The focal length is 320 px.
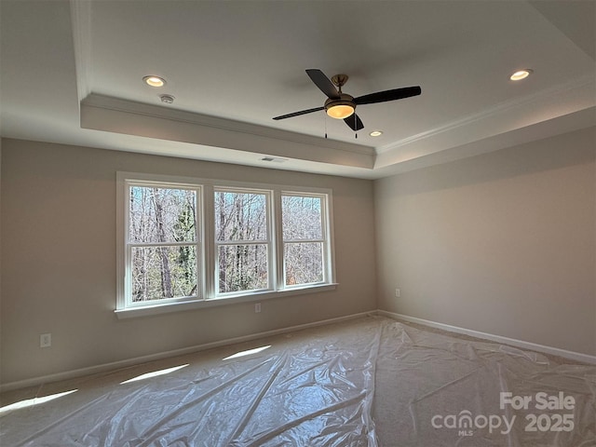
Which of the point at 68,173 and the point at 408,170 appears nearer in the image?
the point at 68,173

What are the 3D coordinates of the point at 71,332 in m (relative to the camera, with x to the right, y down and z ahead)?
(-2.32, 1.12, 3.26)

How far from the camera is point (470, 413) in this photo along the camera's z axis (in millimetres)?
2355

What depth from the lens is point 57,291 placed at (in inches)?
127

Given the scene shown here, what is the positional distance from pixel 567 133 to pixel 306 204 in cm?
330

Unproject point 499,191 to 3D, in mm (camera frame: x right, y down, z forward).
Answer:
(2514, -401, 3977)

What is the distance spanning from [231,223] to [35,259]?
2107mm

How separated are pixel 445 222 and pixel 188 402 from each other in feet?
12.8

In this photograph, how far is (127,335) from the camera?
353cm

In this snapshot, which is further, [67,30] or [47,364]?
[47,364]

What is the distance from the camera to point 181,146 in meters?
3.53

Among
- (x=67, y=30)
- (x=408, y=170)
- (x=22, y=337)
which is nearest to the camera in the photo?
(x=67, y=30)

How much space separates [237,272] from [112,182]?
6.17ft

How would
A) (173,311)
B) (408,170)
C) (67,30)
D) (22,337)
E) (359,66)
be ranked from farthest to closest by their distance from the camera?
1. (408,170)
2. (173,311)
3. (22,337)
4. (359,66)
5. (67,30)

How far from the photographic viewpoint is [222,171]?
14.0ft

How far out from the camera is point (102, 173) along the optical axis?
3.51 m

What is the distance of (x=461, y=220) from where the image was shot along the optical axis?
441 centimetres

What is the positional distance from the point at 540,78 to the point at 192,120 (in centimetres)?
330

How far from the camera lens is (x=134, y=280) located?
12.1ft

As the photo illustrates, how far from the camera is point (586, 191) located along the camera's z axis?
329 cm

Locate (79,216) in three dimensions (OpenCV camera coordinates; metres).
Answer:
(-2.30, -0.07, 3.37)

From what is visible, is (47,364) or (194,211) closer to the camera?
(47,364)

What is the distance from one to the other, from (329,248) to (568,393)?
10.7 feet
